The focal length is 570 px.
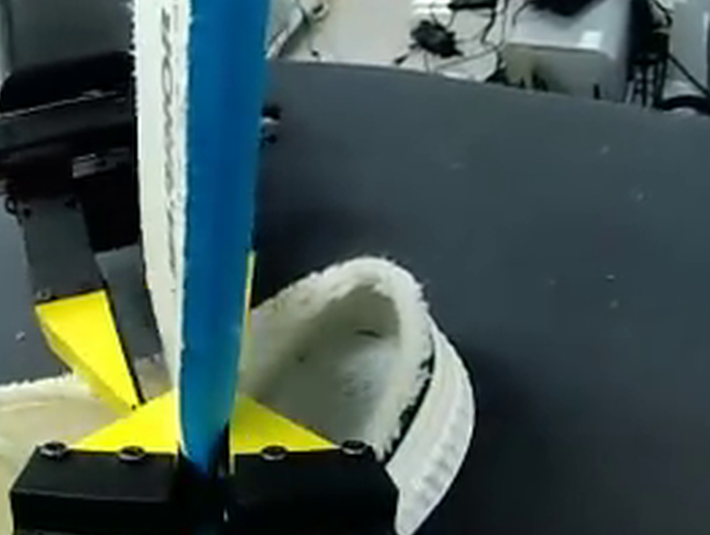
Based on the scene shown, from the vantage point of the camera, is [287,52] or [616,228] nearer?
[616,228]

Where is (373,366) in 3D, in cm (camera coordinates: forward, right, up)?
(16.4, 0.6, -2.8)

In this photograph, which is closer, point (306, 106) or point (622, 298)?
point (622, 298)

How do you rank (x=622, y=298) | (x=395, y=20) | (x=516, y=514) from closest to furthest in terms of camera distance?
1. (x=516, y=514)
2. (x=622, y=298)
3. (x=395, y=20)

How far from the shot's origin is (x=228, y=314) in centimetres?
7.5

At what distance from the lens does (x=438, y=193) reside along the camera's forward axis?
248mm

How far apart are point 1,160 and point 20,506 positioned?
0.414 ft

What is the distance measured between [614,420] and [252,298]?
160 millimetres

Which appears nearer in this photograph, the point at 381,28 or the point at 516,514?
the point at 516,514

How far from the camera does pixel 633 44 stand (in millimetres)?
956

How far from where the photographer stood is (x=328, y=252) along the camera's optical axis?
251 millimetres

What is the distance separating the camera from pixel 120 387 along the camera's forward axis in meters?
0.13

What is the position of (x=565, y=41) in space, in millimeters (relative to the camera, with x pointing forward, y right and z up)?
(920, 396, 377)

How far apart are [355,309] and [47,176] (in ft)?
0.35

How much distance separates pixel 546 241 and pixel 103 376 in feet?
0.54

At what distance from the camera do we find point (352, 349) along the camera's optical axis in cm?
16.8

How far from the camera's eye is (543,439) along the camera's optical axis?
0.17m

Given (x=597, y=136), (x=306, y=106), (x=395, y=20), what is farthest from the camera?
(x=395, y=20)

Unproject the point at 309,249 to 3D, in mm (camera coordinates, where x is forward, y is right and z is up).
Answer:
(256, -21, 8)

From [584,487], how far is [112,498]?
141 mm

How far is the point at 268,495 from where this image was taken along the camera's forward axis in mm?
78

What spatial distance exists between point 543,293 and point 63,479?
6.76 inches

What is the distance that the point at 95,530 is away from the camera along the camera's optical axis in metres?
0.07
